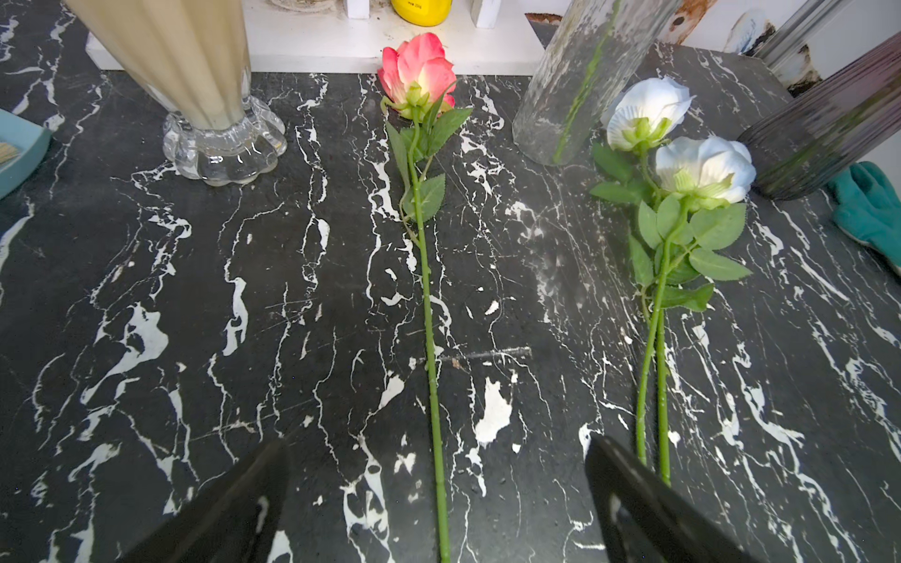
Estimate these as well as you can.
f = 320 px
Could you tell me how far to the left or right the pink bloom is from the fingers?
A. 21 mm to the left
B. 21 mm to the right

A.

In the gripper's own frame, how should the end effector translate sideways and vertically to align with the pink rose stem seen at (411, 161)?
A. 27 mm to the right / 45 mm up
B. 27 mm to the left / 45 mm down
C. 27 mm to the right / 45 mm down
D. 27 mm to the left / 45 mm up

D.

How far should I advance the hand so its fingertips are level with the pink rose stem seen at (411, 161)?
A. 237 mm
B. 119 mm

A.

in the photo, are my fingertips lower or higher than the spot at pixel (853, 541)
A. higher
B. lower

A.

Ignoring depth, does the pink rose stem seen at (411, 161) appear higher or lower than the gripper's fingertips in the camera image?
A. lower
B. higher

B.

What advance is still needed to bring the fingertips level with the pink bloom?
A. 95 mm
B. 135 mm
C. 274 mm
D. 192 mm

C.

